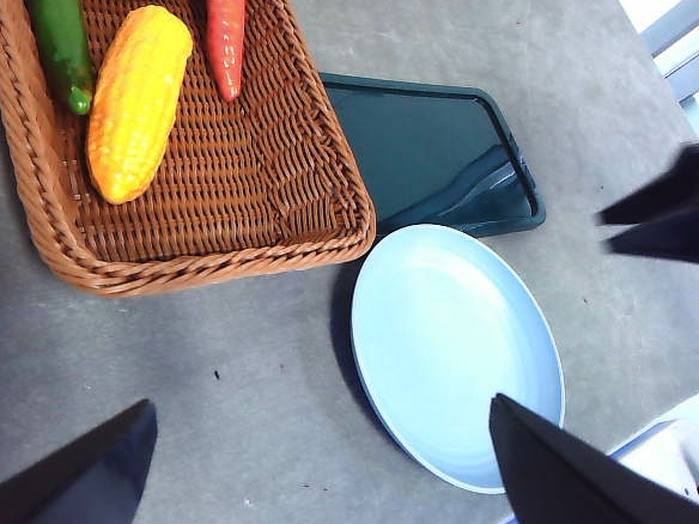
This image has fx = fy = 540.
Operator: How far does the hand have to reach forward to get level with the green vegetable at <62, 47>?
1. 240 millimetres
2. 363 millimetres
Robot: 1. 240 millimetres
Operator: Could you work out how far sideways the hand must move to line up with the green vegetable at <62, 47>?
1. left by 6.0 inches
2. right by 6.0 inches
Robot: 1. left by 6.0 inches
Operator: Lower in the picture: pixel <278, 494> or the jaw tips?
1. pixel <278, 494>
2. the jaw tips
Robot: 1. pixel <278, 494>
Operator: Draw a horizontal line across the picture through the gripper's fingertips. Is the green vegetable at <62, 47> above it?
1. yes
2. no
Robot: 1. yes
